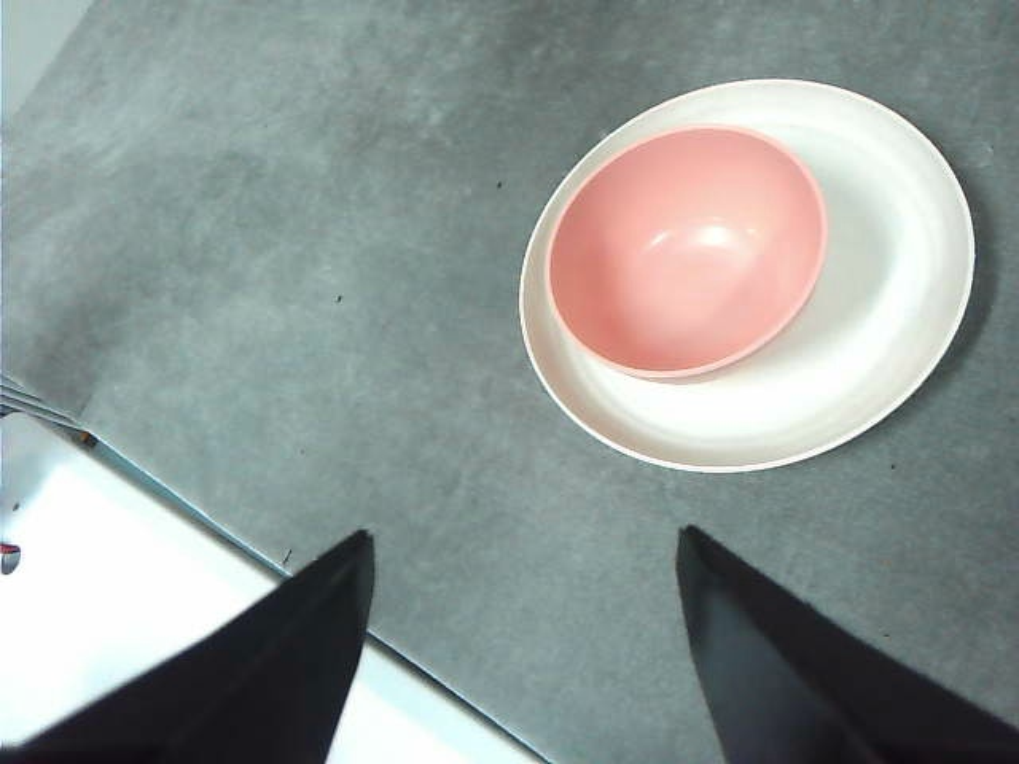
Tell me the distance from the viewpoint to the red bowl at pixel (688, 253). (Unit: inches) 14.7 in
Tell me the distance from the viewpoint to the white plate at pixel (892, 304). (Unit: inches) 12.7 in
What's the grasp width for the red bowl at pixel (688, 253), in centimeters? 11.8 cm
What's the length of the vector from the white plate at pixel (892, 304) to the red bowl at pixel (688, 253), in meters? 0.100 m
